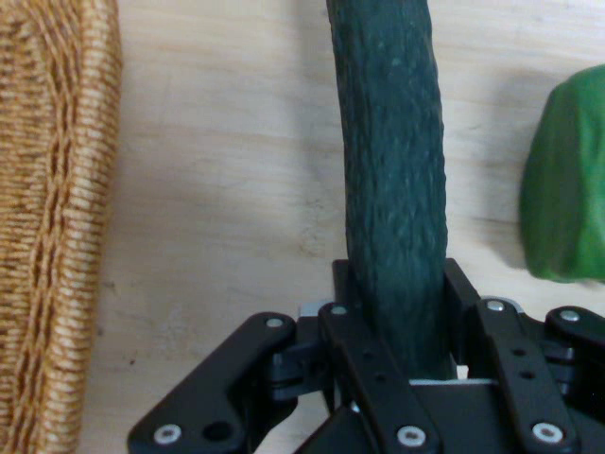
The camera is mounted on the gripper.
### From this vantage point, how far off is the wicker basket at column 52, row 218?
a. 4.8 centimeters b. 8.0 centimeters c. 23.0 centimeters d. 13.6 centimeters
c. 23.0 centimeters

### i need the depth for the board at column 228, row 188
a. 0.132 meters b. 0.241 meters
b. 0.241 meters

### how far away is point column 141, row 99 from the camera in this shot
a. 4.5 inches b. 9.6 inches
b. 9.6 inches

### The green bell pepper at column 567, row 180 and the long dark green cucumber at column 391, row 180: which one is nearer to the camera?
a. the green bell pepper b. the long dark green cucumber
b. the long dark green cucumber

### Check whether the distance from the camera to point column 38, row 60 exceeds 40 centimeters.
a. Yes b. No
b. No

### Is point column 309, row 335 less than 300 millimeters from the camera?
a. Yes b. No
a. Yes

